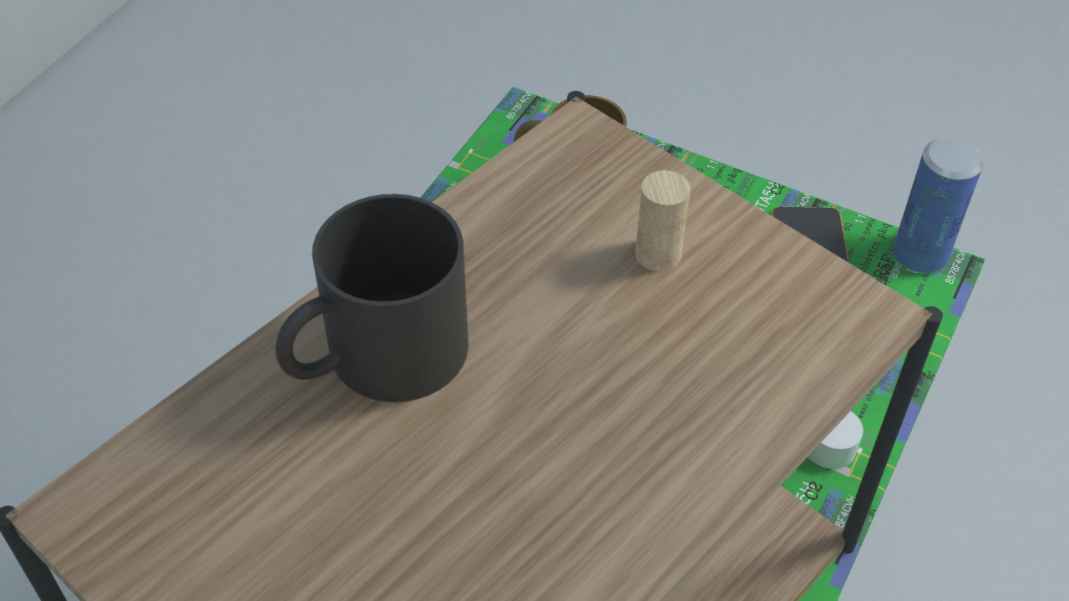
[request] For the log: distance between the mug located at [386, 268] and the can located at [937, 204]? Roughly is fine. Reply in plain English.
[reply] 584 mm
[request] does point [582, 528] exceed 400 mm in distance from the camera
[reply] yep
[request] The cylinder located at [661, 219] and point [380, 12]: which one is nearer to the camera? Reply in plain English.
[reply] The cylinder located at [661, 219], it seems.
